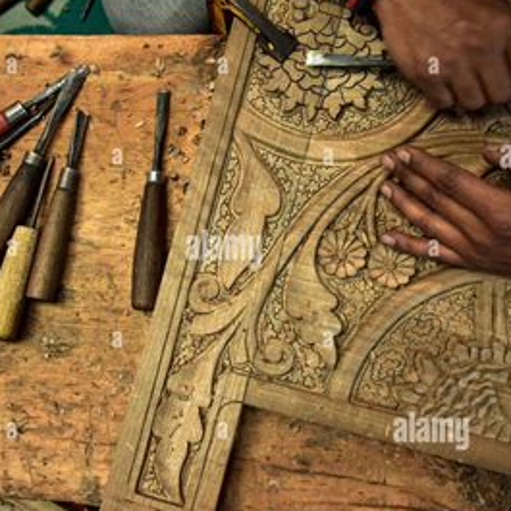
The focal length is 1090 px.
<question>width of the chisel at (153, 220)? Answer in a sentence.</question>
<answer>In reality, the chisel at (153, 220) is 2cm wide.</answer>
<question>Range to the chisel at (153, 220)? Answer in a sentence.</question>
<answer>The camera sees the chisel at (153, 220) at a depth of 88cm.</answer>
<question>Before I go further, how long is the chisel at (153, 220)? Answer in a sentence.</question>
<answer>Measured along its longest side, the chisel at (153, 220) is about 17cm.</answer>
